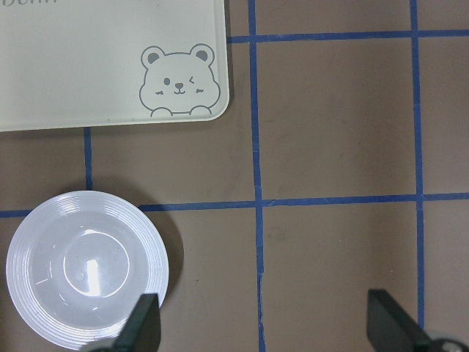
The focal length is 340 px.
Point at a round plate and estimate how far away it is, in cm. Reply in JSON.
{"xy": [86, 252], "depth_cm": 49.0}
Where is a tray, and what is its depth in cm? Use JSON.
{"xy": [85, 62], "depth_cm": 48.7}
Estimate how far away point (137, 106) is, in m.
0.490
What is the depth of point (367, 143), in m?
0.499
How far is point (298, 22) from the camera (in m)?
0.492
